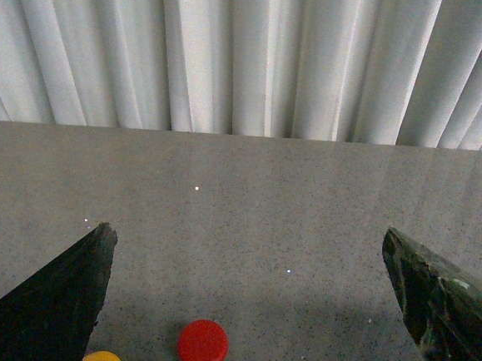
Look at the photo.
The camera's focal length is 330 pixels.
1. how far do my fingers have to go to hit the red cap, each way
0.7 inches left, then 6.7 inches down, then 2.9 inches forward
